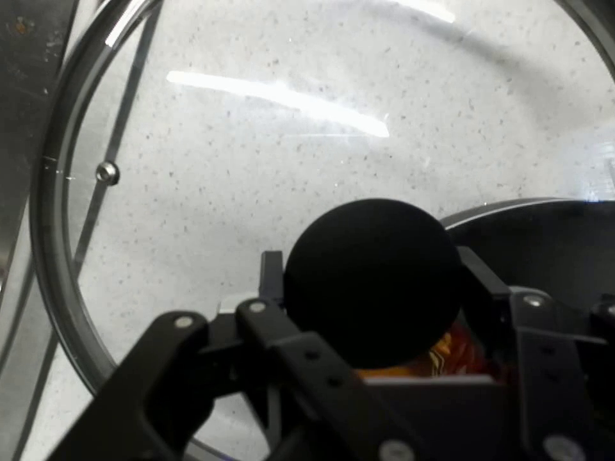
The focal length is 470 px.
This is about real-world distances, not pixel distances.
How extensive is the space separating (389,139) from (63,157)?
0.178 meters

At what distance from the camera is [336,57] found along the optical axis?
0.889 ft

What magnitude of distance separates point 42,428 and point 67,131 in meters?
0.274

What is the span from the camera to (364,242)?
15.1cm

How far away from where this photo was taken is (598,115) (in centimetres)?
27.4

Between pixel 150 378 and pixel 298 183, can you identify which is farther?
pixel 298 183

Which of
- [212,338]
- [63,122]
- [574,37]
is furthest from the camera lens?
[574,37]

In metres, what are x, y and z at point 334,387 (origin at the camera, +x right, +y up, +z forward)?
(0.005, -0.028, 0.084)

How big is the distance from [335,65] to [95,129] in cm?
15.4

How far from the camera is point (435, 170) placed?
0.286 meters

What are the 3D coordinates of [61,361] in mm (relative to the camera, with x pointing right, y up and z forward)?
(-182, -97, 338)

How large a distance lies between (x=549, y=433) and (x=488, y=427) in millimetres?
12

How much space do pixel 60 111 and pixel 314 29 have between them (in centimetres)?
14.9

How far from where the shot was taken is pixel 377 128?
11.05 inches

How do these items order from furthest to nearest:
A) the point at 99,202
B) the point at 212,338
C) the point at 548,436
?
1. the point at 99,202
2. the point at 212,338
3. the point at 548,436

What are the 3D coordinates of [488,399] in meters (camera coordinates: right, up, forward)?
(0.034, -0.032, 0.091)

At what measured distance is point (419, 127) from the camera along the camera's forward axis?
28.0 cm

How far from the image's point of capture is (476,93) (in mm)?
273

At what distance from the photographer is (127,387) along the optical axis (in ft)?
0.298

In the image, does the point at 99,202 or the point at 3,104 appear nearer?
the point at 99,202

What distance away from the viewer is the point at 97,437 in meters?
0.078

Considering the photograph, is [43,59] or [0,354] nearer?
[0,354]

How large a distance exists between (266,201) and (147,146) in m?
0.083
